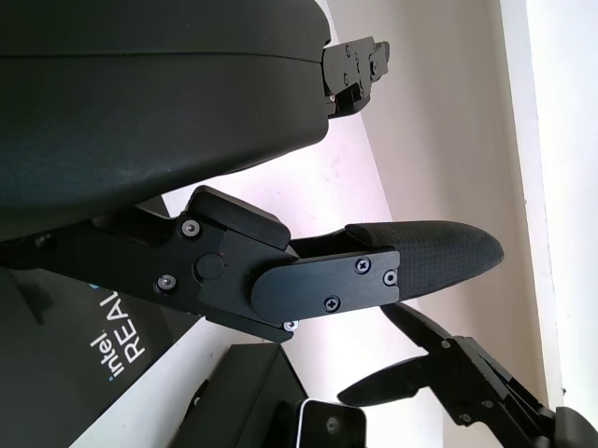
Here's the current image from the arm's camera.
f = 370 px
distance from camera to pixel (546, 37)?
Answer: 12.5 in.
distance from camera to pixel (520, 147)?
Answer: 14.1 in.
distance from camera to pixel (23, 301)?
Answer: 3.1 in.
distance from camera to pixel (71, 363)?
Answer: 3.4 in.
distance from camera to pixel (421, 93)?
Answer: 15.3 in.
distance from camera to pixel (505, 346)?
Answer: 20.6 in.
